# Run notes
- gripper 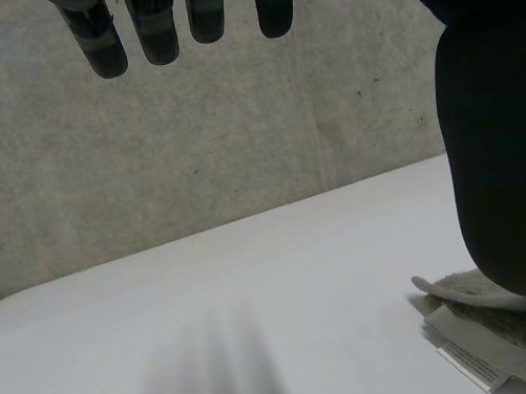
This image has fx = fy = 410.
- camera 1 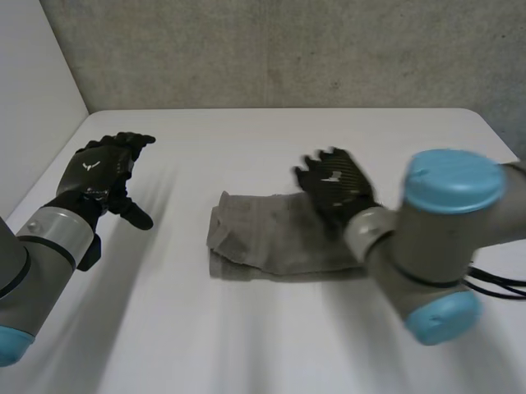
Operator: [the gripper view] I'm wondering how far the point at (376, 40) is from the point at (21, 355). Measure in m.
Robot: ~0.676 metres
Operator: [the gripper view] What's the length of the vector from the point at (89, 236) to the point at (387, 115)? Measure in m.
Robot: ~0.545 metres
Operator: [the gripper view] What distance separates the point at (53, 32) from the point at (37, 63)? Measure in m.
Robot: ~0.049 metres
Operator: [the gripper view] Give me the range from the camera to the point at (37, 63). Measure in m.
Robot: ~0.602 metres
